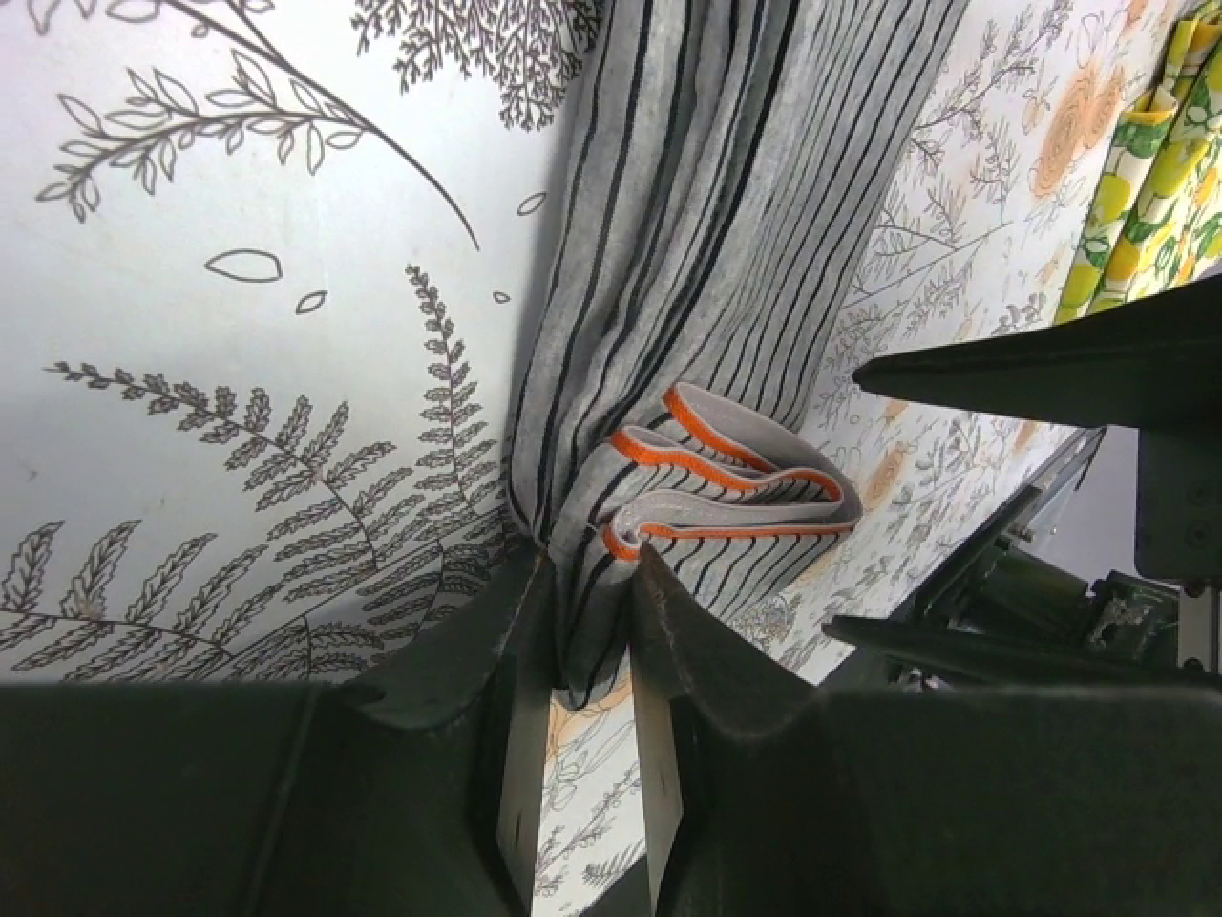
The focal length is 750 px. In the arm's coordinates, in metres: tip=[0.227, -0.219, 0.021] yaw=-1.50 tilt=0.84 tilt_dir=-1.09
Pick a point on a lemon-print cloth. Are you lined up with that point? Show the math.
Lemon-print cloth: at (1177, 134)
Spot straight below the gripper: (559, 537)
Offset right in the picture ~ 0.350 m
Offset up in the picture ~ 0.041 m
Picture right, in the arm's axes = (cos(yaw), sin(yaw)) = (cos(-1.50), sin(-1.50)) = (0.071, -0.997)
Picture up, in the arm's axes = (-sin(yaw), cos(yaw)) = (0.997, 0.071)
Move = offset right * picture right + offset up * picture up = 0.350 * (0.071, -0.997) + 0.041 * (0.997, 0.071) = (0.066, -0.346) m
New position = tip + move = (0.227, -0.219) + (0.066, -0.346) = (0.293, -0.565) m
Distance to move = sqrt(0.066**2 + (-0.346)**2) = 0.352 m
Lined up (within 0.02 m)? 0.352 >= 0.02, so no
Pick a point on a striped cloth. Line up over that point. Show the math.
Striped cloth: at (739, 134)
Spot straight below the gripper: (559, 537)
Offset right in the picture ~ 0.028 m
Offset up in the picture ~ 0.076 m
Picture right, in the arm's axes = (cos(yaw), sin(yaw)) = (cos(-1.50), sin(-1.50)) = (0.071, -0.997)
Picture up, in the arm's axes = (-sin(yaw), cos(yaw)) = (0.997, 0.071)
Move = offset right * picture right + offset up * picture up = 0.028 * (0.071, -0.997) + 0.076 * (0.997, 0.071) = (0.078, -0.023) m
New position = tip + move = (0.227, -0.219) + (0.078, -0.023) = (0.305, -0.242) m
Distance to move = sqrt(0.078**2 + (-0.023)**2) = 0.081 m
Lined up already (within 0.02 m)? 0.081 >= 0.02, so no
